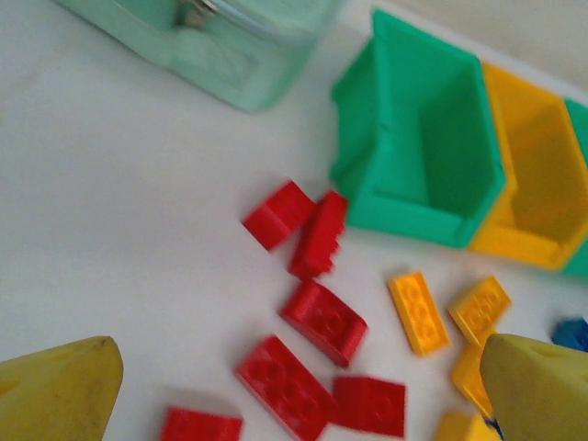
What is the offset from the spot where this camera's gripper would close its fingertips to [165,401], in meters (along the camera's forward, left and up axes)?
(0.116, 0.077, -0.071)

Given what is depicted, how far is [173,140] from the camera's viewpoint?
272mm

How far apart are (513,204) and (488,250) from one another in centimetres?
11.9

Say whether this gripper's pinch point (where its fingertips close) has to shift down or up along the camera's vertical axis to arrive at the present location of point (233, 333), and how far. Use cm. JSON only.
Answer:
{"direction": "down", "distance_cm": 4.1}

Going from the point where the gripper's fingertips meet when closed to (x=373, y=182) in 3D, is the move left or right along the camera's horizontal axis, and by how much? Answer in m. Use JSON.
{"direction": "right", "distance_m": 0.055}

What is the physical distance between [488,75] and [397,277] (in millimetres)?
209

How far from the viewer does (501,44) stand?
0.523 m

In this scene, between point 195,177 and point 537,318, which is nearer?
point 195,177

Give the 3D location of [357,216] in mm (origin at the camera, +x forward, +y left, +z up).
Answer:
(272, -48, 3)

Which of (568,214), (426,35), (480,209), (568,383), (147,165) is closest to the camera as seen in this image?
(568,383)

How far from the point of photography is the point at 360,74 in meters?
0.313

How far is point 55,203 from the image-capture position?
0.735 feet

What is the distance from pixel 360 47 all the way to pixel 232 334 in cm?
33.6

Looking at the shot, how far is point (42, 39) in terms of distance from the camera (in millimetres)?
260

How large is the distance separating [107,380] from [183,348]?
142 mm

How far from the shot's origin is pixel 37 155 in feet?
0.755

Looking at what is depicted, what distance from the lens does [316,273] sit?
257 millimetres

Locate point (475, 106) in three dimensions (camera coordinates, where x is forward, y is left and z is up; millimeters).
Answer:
(324, -163, 103)

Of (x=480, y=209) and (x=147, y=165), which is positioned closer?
(x=147, y=165)

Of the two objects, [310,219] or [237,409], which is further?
[310,219]

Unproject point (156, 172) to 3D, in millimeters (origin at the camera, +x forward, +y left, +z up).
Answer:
(258, 99, 34)

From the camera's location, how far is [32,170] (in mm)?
226

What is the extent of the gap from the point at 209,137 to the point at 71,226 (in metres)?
0.117

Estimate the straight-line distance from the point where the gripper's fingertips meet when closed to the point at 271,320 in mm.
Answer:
163

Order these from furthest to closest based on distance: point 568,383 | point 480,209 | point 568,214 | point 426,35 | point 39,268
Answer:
point 568,214
point 426,35
point 480,209
point 39,268
point 568,383

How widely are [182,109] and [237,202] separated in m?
0.087

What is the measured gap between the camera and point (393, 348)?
282 millimetres
